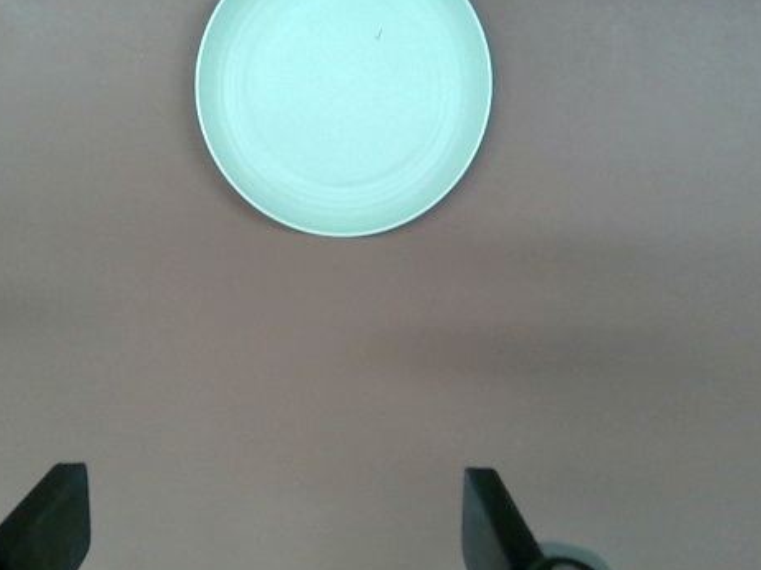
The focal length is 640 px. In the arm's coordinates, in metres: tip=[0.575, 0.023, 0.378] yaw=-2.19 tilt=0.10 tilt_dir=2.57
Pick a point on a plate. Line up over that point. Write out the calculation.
Plate: at (343, 70)
Where the gripper would land: (303, 229)
Offset right in the picture ~ 0.032 m
Offset up in the picture ~ 0.125 m
Picture right, in the arm's axes = (cos(yaw), sin(yaw)) = (cos(-2.19), sin(-2.19)) = (-0.580, -0.814)
Picture up, in the arm's axes = (-sin(yaw), cos(yaw)) = (0.814, -0.580)
Move = offset right * picture right + offset up * picture up = 0.032 * (-0.580, -0.814) + 0.125 * (0.814, -0.580) = (0.083, -0.099) m
Goal = tip + move = (0.575, 0.023) + (0.083, -0.099) = (0.658, -0.076) m
Distance to move = sqrt(0.083**2 + (-0.099)**2) = 0.129 m
Lined up already (within 0.02 m)? 0.129 >= 0.02, so no
